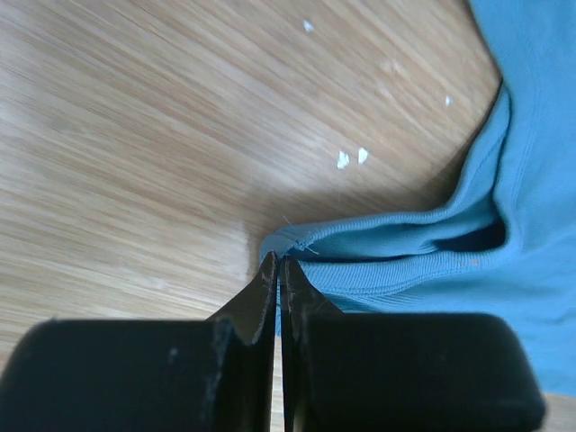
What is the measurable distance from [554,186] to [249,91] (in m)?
0.192

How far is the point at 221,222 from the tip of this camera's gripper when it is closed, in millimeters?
34

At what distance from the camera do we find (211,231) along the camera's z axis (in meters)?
0.161

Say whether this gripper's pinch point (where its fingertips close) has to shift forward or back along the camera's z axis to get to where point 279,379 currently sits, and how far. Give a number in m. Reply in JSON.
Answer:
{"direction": "back", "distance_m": 0.070}

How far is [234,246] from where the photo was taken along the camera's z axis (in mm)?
168

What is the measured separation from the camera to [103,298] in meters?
0.157

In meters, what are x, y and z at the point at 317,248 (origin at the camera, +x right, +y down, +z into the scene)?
(0.014, 0.015, 0.176)

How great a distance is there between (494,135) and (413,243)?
72 mm

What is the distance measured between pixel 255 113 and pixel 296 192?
41 mm

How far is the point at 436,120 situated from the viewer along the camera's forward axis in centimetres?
17.6

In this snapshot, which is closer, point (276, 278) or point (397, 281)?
point (276, 278)

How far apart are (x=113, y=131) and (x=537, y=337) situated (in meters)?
0.327

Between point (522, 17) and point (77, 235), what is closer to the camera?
point (77, 235)

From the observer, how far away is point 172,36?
12.5 cm

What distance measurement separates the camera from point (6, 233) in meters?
0.134

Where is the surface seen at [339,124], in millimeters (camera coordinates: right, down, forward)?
(23, -42, 160)

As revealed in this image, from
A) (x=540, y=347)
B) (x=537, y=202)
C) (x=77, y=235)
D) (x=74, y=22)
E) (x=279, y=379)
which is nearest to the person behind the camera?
(x=279, y=379)

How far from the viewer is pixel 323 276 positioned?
0.587 ft

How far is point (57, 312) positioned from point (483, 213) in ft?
0.734

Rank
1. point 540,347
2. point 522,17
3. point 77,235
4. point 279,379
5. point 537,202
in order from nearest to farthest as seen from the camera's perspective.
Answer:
point 279,379 → point 77,235 → point 522,17 → point 537,202 → point 540,347

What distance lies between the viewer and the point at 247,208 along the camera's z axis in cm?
16.2

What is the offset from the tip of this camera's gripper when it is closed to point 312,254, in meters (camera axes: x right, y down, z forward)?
(0.015, 0.000, 0.027)

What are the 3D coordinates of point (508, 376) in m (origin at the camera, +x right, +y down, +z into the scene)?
(0.019, 0.014, 0.031)

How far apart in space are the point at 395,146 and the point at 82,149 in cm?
13.7

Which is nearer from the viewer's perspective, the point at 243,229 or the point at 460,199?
the point at 243,229

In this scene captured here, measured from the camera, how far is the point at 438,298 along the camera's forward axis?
0.215m

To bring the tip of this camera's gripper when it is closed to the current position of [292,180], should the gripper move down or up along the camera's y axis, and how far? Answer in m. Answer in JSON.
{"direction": "up", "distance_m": 0.036}
